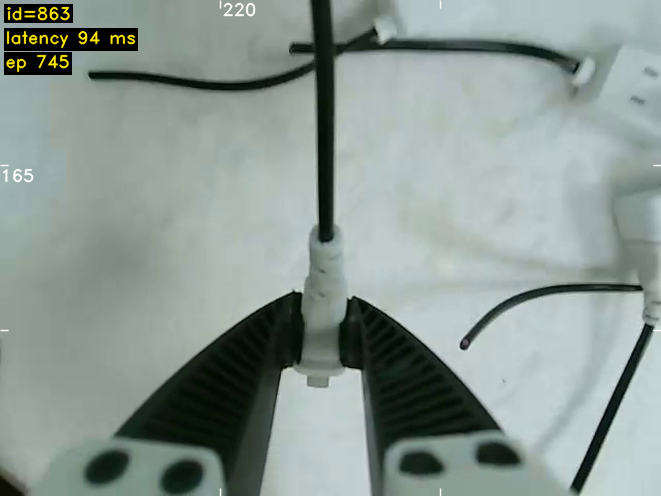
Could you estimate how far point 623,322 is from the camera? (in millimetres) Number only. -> 239
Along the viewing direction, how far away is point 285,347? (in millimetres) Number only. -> 121
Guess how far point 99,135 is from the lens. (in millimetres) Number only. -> 218
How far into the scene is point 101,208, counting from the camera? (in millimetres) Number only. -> 222
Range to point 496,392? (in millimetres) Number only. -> 241
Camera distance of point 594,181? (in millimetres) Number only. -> 229
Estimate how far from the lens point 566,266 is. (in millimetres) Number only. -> 234
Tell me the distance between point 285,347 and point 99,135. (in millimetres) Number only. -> 155
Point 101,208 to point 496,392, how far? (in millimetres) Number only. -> 215
